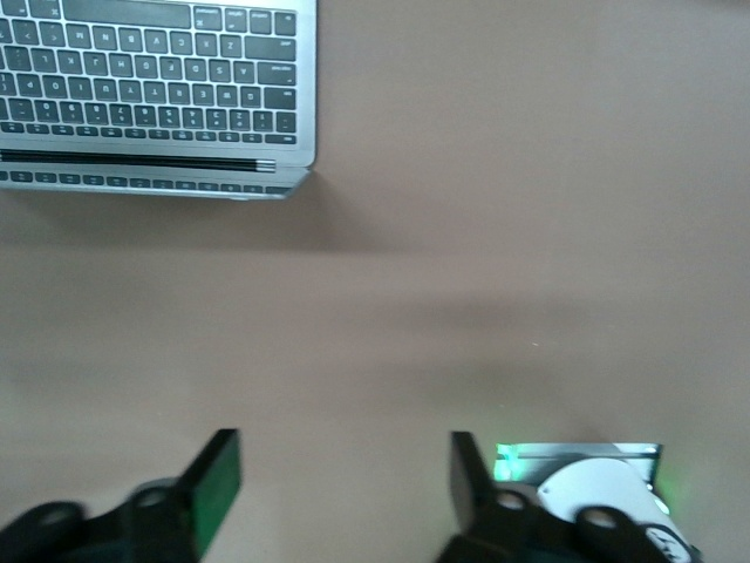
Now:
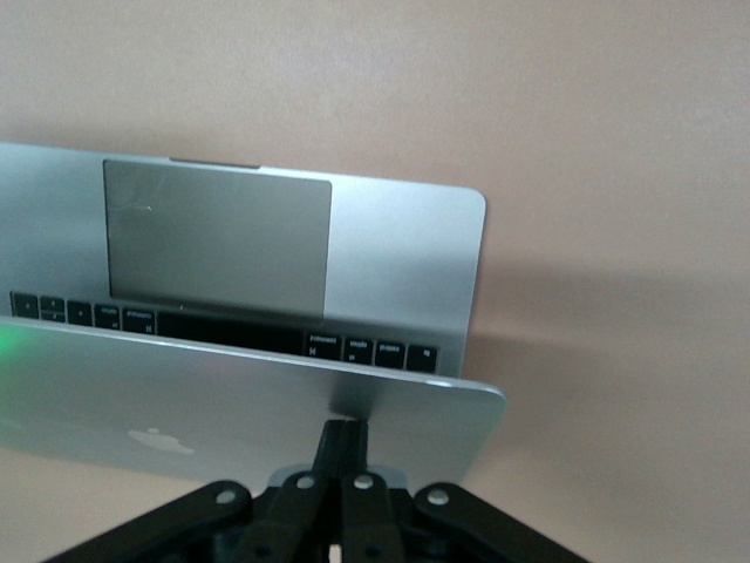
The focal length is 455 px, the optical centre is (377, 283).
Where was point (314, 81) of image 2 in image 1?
out of view
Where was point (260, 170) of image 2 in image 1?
out of view
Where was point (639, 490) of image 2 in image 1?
[455, 129]
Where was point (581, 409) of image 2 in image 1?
[407, 64]
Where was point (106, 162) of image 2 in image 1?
out of view
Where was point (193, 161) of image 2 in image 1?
out of view
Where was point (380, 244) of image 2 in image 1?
out of view
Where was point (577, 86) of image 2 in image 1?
out of view
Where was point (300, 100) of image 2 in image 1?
out of view
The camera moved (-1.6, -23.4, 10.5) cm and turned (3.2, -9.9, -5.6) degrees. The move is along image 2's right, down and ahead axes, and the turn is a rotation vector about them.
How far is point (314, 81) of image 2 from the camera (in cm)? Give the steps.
In image 1: out of view, so can't triangulate
Depth by eye ≈ 24.5 cm
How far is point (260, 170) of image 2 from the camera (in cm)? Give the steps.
In image 1: out of view, so can't triangulate
Depth by eye ≈ 25.3 cm
